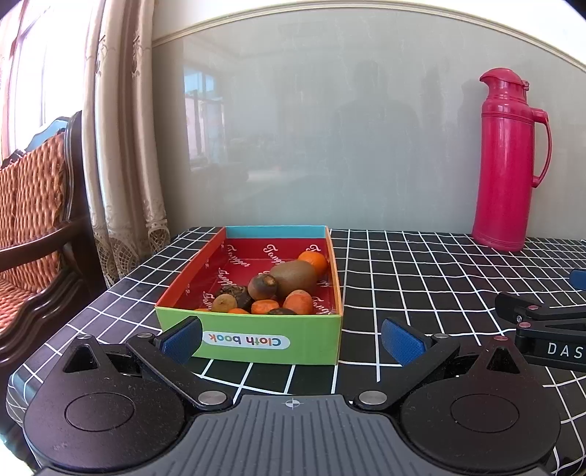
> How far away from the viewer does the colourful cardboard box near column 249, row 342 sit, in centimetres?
22.5
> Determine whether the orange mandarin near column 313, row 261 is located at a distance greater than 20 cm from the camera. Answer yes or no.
yes
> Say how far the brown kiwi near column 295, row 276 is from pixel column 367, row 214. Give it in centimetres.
35.0
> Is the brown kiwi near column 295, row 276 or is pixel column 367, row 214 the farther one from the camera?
pixel column 367, row 214
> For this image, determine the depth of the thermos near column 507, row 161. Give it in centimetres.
39.3
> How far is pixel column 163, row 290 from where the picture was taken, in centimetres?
36.5
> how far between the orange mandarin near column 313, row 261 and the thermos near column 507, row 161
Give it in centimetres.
43.9
